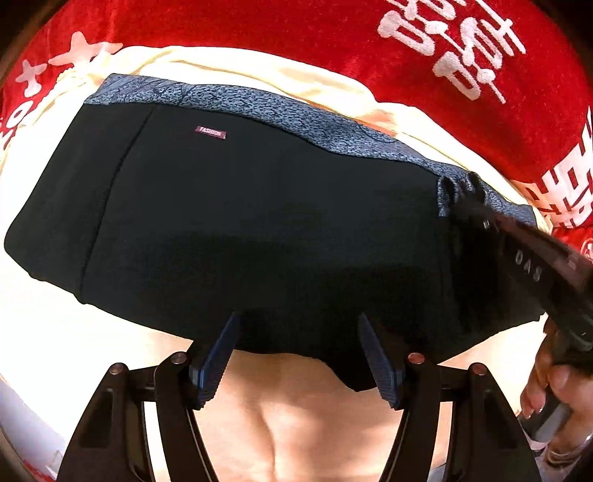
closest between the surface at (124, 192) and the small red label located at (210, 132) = the surface at (124, 192)
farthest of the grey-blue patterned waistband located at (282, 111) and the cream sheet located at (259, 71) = the cream sheet
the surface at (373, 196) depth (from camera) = 6.8 inches
